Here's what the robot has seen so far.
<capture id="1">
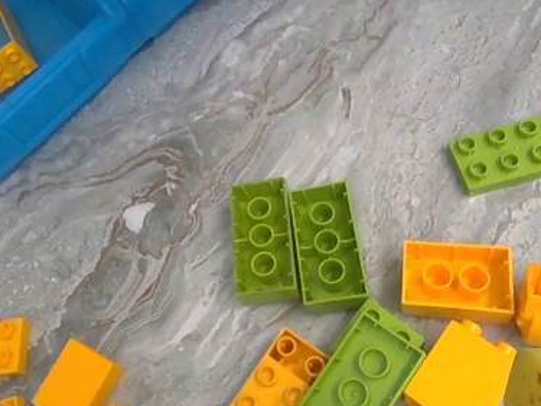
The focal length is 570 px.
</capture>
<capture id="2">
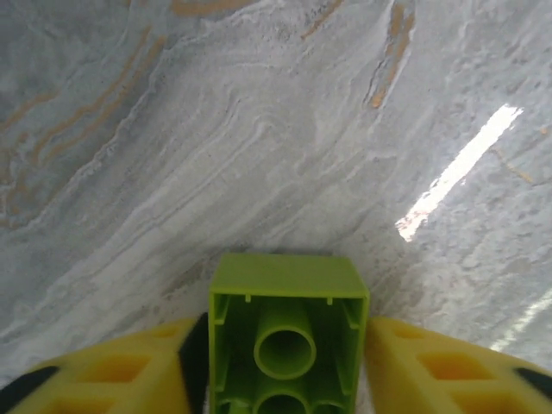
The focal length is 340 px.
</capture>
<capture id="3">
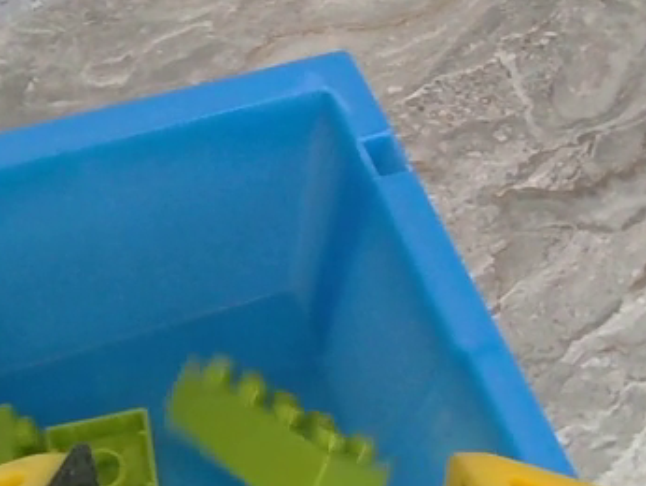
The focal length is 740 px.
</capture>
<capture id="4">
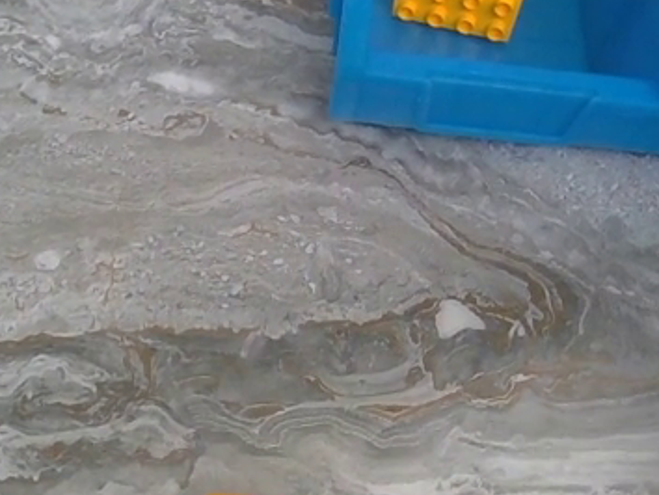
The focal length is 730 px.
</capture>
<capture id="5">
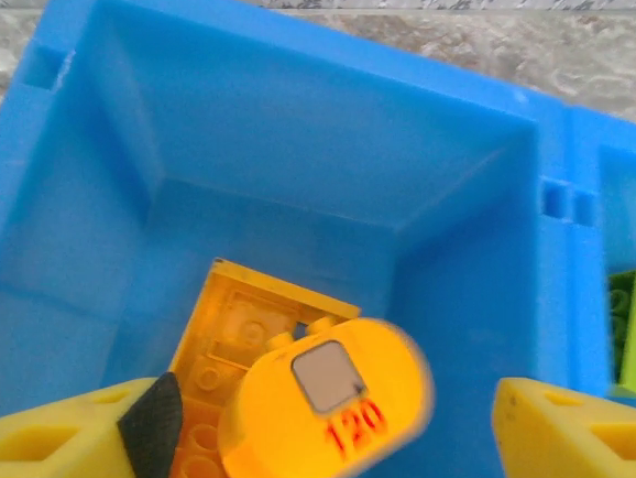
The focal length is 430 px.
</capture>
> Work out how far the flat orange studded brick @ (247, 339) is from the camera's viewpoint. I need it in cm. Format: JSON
{"value_cm": 18.1}
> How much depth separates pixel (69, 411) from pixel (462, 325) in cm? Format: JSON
{"value_cm": 8.6}
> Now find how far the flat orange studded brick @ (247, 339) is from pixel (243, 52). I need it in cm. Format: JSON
{"value_cm": 11.1}
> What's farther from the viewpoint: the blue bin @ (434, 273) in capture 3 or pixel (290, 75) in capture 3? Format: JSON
{"value": "pixel (290, 75) in capture 3"}
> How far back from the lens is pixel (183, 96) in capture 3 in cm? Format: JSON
{"value_cm": 18.7}
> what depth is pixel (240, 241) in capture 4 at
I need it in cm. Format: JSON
{"value_cm": 33.0}
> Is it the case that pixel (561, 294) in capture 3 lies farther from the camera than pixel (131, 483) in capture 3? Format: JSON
{"value": true}
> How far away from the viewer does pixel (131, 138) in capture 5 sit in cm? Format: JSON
{"value_cm": 15.9}
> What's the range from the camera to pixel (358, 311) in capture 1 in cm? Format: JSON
{"value_cm": 27.8}
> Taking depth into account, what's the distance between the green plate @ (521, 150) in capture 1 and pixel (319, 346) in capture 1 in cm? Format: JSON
{"value_cm": 14.7}
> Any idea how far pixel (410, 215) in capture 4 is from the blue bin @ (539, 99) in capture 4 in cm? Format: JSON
{"value_cm": 7.6}
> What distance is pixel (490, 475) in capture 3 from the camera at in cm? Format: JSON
{"value_cm": 8.3}
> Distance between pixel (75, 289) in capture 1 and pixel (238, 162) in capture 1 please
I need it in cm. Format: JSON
{"value_cm": 12.6}
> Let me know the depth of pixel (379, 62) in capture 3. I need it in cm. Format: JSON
{"value_cm": 35.4}
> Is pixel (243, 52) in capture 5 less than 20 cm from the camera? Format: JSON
{"value": true}
